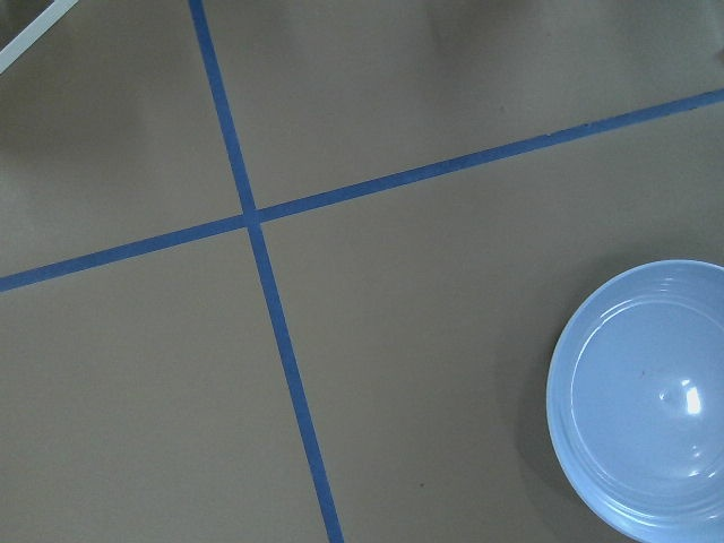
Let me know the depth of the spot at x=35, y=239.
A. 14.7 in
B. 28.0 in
A. 14.7 in

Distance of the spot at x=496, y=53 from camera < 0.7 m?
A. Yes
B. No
A. Yes

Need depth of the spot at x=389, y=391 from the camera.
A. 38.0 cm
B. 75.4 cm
A. 38.0 cm

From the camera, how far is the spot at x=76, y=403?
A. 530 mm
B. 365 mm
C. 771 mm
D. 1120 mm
B. 365 mm

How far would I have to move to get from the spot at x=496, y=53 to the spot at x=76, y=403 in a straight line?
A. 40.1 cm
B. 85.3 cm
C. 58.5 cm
A. 40.1 cm

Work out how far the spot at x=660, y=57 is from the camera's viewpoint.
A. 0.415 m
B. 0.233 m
A. 0.415 m

